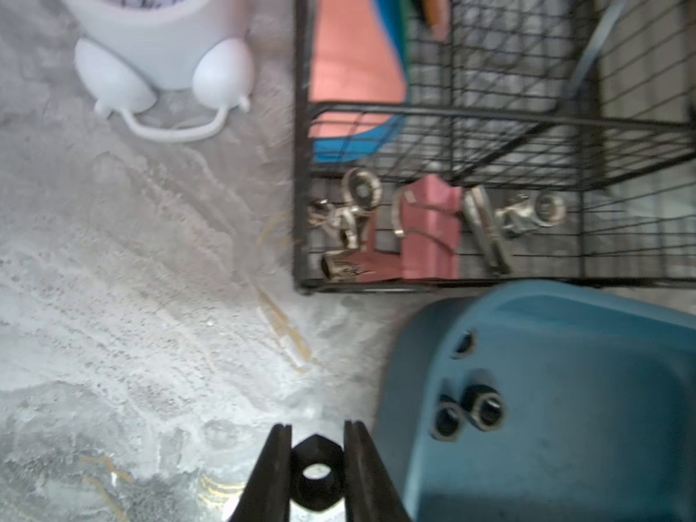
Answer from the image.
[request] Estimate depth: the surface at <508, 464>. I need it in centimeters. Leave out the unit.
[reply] 18.4
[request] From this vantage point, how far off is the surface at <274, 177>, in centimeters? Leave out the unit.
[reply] 16.2
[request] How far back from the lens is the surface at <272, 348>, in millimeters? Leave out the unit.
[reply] 158
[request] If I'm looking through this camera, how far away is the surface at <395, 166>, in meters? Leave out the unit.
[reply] 0.176
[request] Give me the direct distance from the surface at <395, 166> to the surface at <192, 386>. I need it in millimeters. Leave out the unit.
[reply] 161
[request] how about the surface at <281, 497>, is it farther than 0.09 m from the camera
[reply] No
